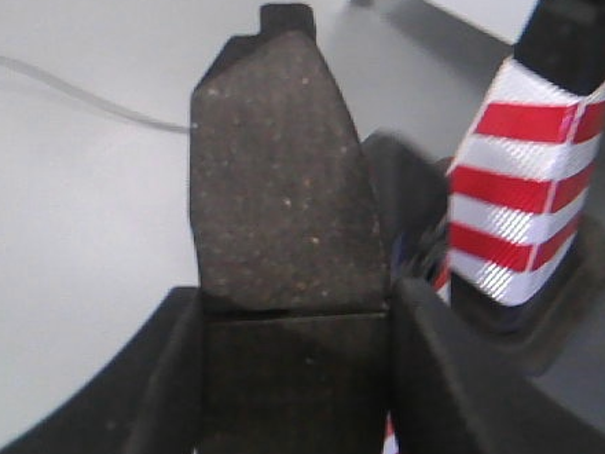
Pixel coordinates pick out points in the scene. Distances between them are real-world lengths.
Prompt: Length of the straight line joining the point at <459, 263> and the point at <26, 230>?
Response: about 32 in

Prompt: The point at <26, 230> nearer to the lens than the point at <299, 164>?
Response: no

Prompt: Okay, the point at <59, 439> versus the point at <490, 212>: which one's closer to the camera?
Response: the point at <59, 439>

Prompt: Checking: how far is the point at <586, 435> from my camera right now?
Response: about 3 in

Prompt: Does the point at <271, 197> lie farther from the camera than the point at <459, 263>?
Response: no

